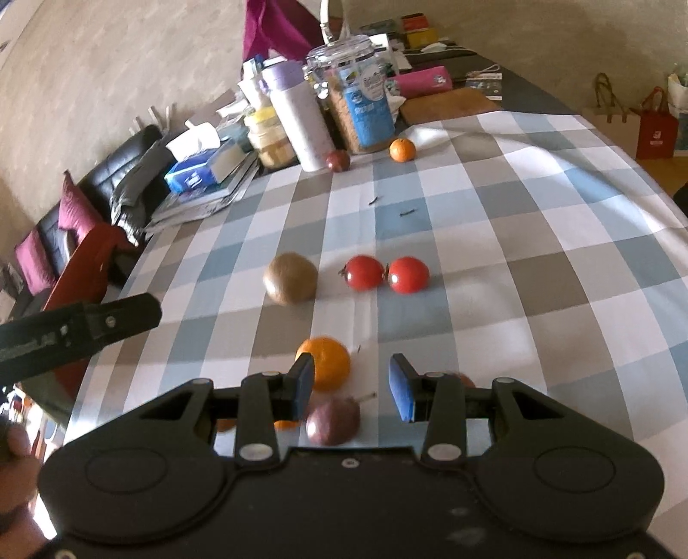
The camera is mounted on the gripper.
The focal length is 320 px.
Q: To get the tomato at pixel (407,274) over to the wooden board at pixel (464,101), would it have to move closer to the camera or farther from the camera?
A: farther
Q: From this view, does the tomato at pixel (407,274) appear narrower than 1.7 cm? Return a boolean.
A: false
Q: From what you can see on screen, is the tomato at pixel (407,274) up or down from the wooden board at pixel (464,101)?
A: down
